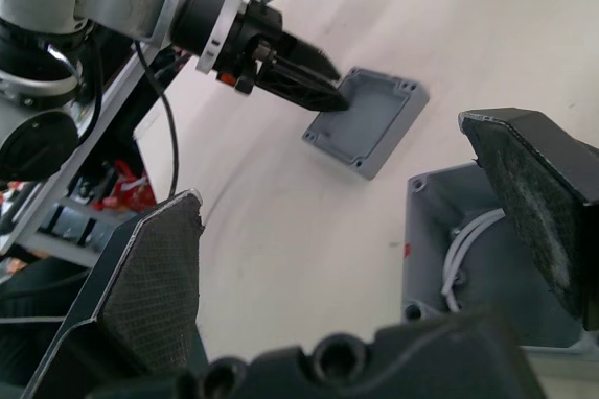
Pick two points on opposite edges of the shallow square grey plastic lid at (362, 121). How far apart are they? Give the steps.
Real size ≈ 7.2 cm
Endpoints: (337, 158), (395, 76)
Size in the image = √((395 − 337)² + (158 − 76)²) = 100 px
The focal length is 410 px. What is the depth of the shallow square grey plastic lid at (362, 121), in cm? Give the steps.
Depth = focal length × real size ÷ size in the image = 410 × 7.2 ÷ 100 = 29.5 cm
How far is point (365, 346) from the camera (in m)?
0.050
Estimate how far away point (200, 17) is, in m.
0.290
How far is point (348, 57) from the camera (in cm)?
35.3
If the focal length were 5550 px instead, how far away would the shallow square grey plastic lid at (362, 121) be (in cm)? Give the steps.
Depth = focal length × real size ÷ size in the image = 5550 × 7.2 ÷ 100 = 399.6 cm
